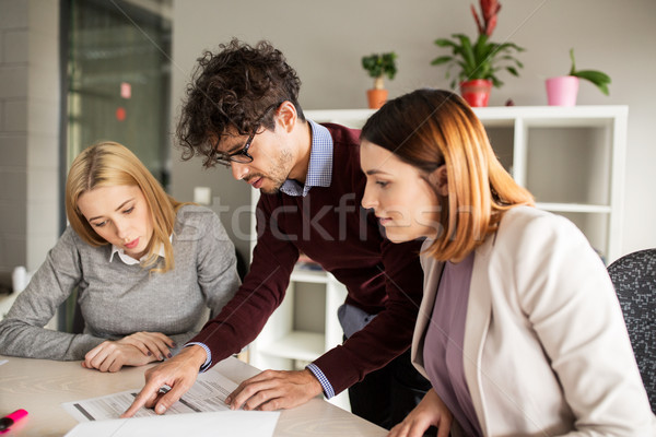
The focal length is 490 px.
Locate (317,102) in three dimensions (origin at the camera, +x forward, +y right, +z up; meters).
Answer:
(2.57, -0.05, 0.62)

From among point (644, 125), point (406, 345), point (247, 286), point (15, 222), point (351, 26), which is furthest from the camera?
point (15, 222)

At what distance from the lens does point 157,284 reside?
1399mm

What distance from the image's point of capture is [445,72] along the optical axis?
2.30m

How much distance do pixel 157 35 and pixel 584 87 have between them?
2.48 meters

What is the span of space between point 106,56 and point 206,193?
4.09ft

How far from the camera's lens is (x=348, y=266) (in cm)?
127

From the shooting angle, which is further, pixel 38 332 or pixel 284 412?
pixel 38 332

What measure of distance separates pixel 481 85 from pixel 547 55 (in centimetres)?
41

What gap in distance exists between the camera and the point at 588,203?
2102mm

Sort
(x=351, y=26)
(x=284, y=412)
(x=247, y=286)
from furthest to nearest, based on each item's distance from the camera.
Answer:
(x=351, y=26)
(x=247, y=286)
(x=284, y=412)

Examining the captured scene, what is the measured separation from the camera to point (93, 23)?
3.15m

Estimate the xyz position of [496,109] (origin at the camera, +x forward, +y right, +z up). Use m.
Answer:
(1.95, 0.68, 0.44)

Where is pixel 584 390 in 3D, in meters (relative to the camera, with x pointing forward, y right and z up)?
(0.65, 0.34, -0.23)

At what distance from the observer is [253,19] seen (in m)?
2.69

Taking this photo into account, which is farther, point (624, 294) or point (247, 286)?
point (247, 286)

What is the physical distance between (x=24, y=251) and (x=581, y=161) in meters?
3.19

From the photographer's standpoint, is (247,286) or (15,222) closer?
(247,286)

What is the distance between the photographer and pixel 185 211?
1.51 metres

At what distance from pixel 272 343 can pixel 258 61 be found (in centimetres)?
167

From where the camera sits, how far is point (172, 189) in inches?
118

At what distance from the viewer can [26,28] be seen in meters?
2.92

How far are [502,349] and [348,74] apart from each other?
6.68 ft
